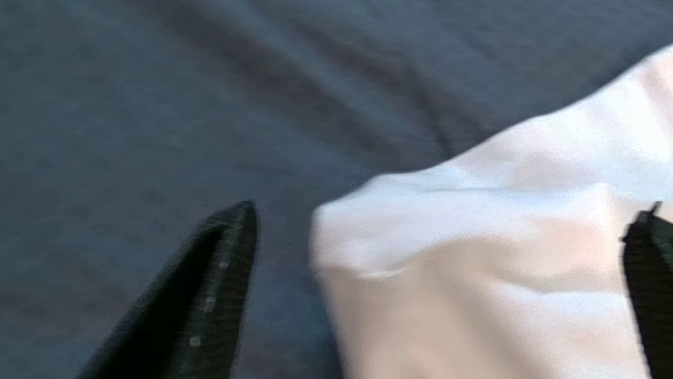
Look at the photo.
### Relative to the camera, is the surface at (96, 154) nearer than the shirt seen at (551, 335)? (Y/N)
N

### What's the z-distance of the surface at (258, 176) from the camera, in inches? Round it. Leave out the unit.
8

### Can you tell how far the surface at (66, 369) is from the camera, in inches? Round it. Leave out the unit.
7

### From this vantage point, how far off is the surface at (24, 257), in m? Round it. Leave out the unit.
0.18

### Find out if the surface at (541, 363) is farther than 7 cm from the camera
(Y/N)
Y

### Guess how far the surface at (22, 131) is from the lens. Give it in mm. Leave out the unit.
189

